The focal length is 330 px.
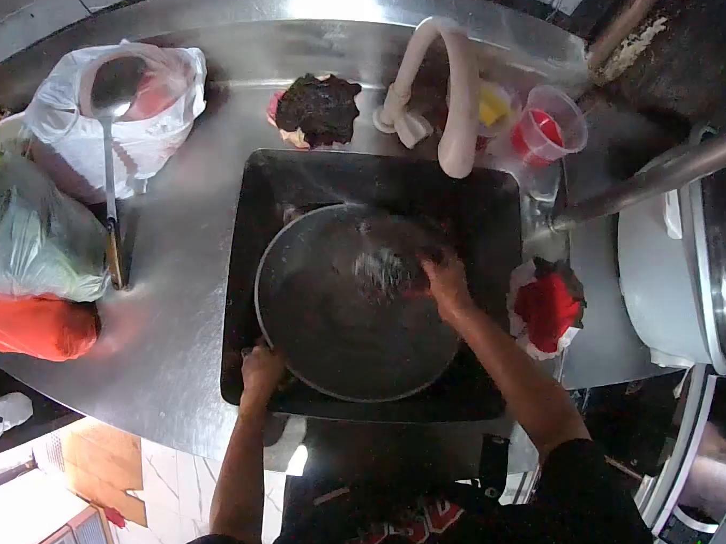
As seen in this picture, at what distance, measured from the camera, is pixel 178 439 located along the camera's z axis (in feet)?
1.386

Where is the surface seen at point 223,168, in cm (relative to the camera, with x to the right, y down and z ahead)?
(-22.0, -16.6, 47.2)

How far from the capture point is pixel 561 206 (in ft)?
1.631

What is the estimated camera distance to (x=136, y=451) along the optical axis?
1.095 meters

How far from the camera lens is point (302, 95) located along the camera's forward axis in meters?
0.472

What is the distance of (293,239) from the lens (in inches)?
28.60

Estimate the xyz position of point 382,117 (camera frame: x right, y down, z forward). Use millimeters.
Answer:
(36, -236, 467)

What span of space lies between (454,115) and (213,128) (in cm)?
42.2

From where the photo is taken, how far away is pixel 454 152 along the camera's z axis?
0.236 metres

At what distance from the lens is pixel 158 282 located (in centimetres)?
45.7

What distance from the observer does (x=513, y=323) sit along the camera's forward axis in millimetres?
475

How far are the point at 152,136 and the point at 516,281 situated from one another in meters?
0.582

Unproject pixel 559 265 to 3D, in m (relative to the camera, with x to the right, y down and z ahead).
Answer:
(0.336, -0.008, 0.488)

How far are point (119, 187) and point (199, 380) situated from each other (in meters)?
0.344

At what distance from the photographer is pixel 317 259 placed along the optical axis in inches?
29.47
